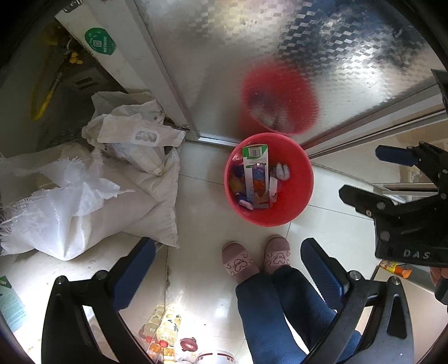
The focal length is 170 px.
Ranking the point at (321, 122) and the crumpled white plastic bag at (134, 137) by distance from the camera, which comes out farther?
The crumpled white plastic bag at (134, 137).
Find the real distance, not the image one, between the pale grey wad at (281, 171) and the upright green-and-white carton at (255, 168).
3.4 in.
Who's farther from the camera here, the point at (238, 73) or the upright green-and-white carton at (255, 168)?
The upright green-and-white carton at (255, 168).
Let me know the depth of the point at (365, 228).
25.7 in.
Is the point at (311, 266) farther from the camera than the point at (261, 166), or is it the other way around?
The point at (261, 166).
